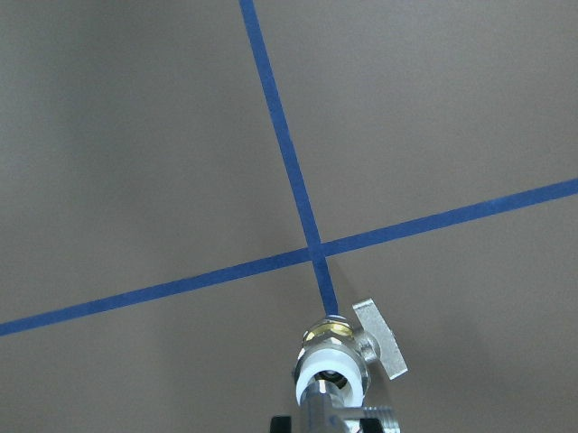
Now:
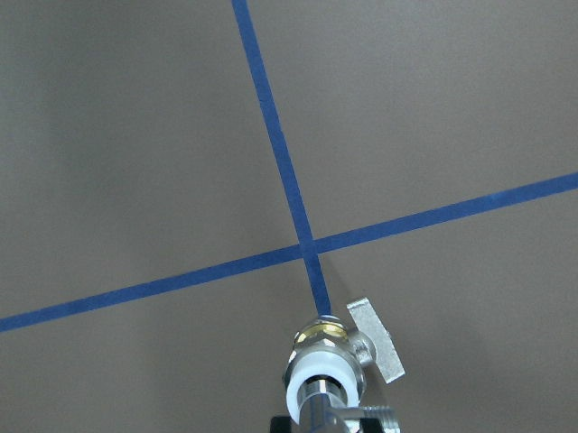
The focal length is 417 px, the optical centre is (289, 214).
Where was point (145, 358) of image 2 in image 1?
[162, 355]
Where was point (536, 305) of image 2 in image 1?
[535, 306]
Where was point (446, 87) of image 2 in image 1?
[448, 97]
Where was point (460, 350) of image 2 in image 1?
[461, 349]
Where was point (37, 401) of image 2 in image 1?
[60, 395]
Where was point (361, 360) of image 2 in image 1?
[366, 357]
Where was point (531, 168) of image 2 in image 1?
[530, 175]
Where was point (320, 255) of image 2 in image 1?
[327, 258]
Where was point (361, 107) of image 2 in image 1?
[367, 117]
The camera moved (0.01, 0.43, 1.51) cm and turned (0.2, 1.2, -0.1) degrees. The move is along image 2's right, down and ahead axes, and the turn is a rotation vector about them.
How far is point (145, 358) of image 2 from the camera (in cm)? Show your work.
Match in image 1: (162, 355)
Lens distortion: small
With the camera's turn undone = (162, 355) rotated by (-0.2, -1.2, 0.1) degrees = (152, 357)
Shift in x = 152 - 145 = 7 px, too small to triangulate
Depth by eye ≈ 30.5 cm
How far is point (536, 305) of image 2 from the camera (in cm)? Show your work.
Match in image 1: (535, 306)
Lens distortion: small
With the camera's turn undone = (535, 306) rotated by (-0.2, -1.2, 0.1) degrees = (523, 307)
Shift in x = 523 - 536 = -13 px
Pixels from centre = 523 - 289 = 234 px
Depth = (focal length · move right - pixels from centre · move ahead) / shift = (417 · 0.01 - 234 · 1.51) / (-13) = (4.17 - 353.34) / (-13) = -349.17 / (-13) = 26.9 cm
